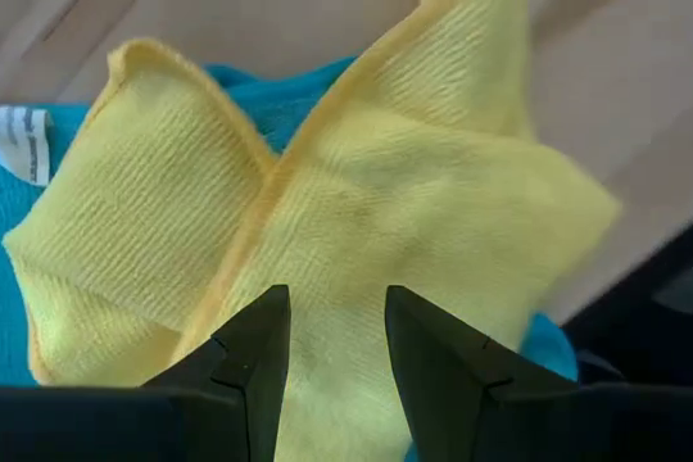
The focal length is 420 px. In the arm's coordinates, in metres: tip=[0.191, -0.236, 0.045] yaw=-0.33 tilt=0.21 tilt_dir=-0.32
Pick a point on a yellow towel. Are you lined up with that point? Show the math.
Yellow towel: pixel (315, 193)
Going straight down, the gripper lands at: (330, 286)
Error right in the picture: about -0.004 m
Error up in the picture: about 0.027 m
Picture right, in the arm's axes = (cos(yaw), sin(yaw)) = (cos(-0.33), sin(-0.33)) = (0.946, -0.324)
Picture up, in the arm's axes = (-sin(yaw), cos(yaw)) = (0.324, 0.946)
Move = error right * picture right + error up * picture up = -0.004 * (0.946, -0.324) + 0.027 * (0.324, 0.946) = (0.005, 0.027) m
Goal = tip + move = (0.191, -0.236) + (0.005, 0.027) = (0.196, -0.209) m
Length of the move = sqrt(0.005^2 + 0.027^2) = 0.027 m
Lined up (within 0.02 m)? 0.027 >= 0.02, so no
